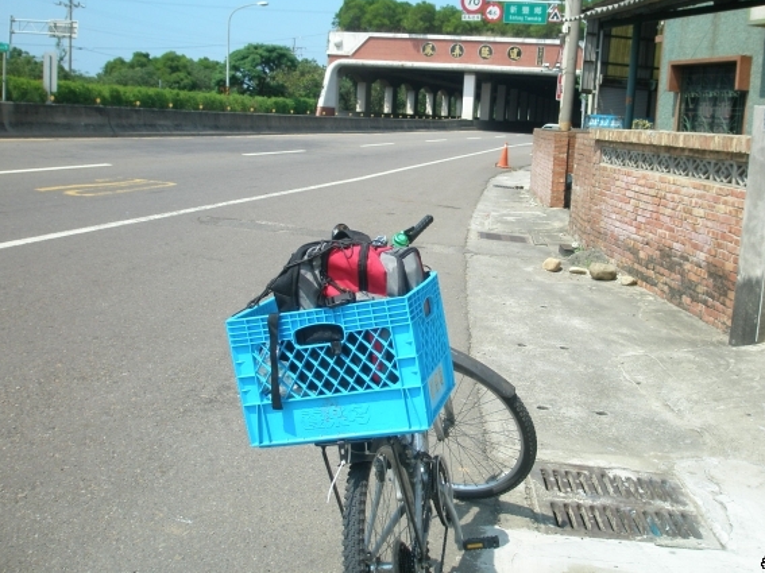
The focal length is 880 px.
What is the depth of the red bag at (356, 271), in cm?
293.8
